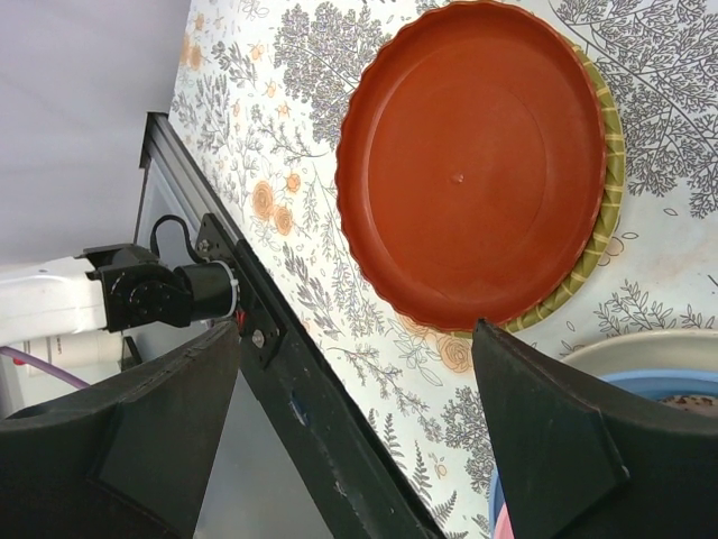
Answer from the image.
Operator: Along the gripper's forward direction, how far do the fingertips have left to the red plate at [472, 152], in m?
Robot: 0.131
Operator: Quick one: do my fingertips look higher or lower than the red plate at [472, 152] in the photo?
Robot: lower
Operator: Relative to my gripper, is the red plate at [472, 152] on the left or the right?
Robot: right
